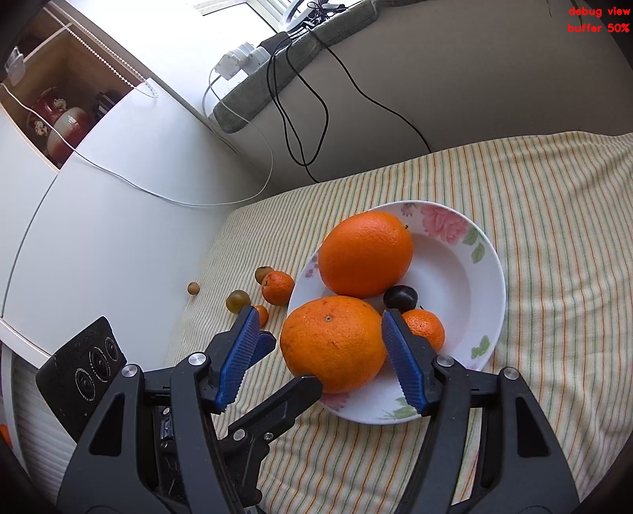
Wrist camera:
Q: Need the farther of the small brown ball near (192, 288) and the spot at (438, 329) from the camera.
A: Between the small brown ball near (192, 288) and the spot at (438, 329), the more distant from the lens is the small brown ball near (192, 288).
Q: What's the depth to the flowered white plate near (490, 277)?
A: In this image, the depth of the flowered white plate near (490, 277) is roughly 5 inches.
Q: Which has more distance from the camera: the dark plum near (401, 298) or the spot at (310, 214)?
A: Of the spot at (310, 214) and the dark plum near (401, 298), the camera is farther from the spot at (310, 214).
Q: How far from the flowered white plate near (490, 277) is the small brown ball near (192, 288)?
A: A string stretched from the small brown ball near (192, 288) to the flowered white plate near (490, 277) would measure 19 inches.
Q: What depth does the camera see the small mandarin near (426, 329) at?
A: Along the camera's viewing axis, the small mandarin near (426, 329) is 5 inches out.
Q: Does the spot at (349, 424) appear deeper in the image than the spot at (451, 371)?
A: Yes.
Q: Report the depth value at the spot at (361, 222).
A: Looking through the camera, the spot at (361, 222) is about 7 inches away.
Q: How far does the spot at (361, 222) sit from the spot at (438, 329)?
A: The spot at (361, 222) lies at a distance from the spot at (438, 329) of about 4 inches.
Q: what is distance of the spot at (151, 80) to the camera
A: Along the camera's viewing axis, the spot at (151, 80) is 15 inches out.
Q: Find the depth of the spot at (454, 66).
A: From the lens, the spot at (454, 66) is about 9 inches away.
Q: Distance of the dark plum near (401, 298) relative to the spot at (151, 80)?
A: As the crow flies, the spot at (151, 80) to the dark plum near (401, 298) is 26 inches.
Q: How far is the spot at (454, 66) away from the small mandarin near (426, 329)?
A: The segment joining the spot at (454, 66) and the small mandarin near (426, 329) has a length of 14 inches.
